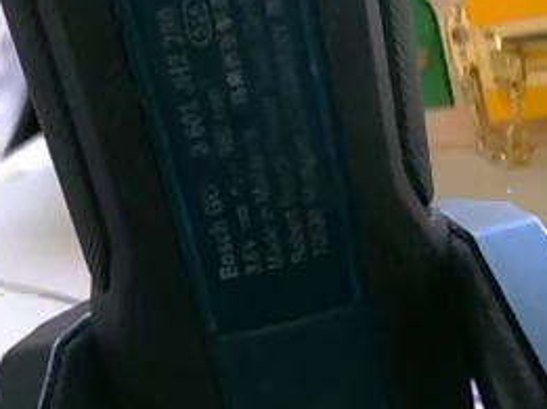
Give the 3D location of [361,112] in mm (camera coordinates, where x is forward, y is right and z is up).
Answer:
(67, 7, 7)

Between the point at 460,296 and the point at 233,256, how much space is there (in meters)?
0.024

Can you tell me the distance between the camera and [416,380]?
0.076 meters

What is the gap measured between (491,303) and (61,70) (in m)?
0.040

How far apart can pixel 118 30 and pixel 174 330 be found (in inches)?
1.01

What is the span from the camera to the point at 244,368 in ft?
0.232

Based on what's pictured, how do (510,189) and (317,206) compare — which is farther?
(510,189)

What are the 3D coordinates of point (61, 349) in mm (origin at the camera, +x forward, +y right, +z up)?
(78, -21, -14)

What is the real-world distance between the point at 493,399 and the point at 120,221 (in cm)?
3.7

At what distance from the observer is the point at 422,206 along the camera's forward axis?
0.245 ft

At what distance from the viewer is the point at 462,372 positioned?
0.266 ft

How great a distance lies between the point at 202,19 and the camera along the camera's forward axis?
0.062 m

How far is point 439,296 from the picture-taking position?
7.7cm

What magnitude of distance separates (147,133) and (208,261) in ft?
0.038

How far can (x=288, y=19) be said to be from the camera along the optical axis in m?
0.063

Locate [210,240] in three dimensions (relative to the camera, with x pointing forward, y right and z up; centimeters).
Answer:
(6.6, -0.5, -0.3)

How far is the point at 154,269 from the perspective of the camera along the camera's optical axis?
6.8 centimetres

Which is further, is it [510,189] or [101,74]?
[510,189]

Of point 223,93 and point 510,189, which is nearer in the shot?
point 223,93

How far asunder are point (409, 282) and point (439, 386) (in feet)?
0.040

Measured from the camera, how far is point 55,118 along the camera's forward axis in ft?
0.219
